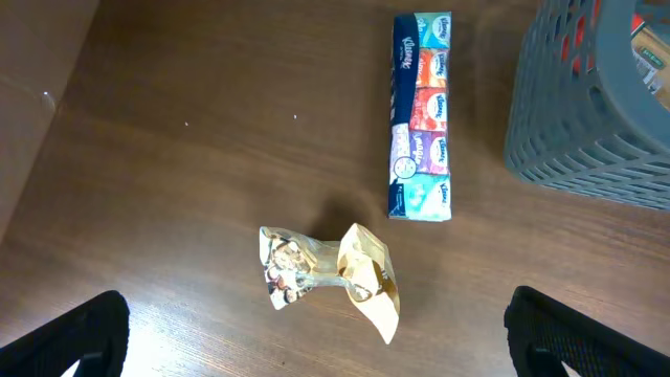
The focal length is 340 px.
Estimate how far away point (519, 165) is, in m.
0.40
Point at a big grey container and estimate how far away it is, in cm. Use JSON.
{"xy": [587, 146], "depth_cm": 25.5}
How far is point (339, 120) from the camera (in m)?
0.49
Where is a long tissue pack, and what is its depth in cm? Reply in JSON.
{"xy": [420, 179], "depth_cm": 40.2}
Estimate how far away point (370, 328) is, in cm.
43.6
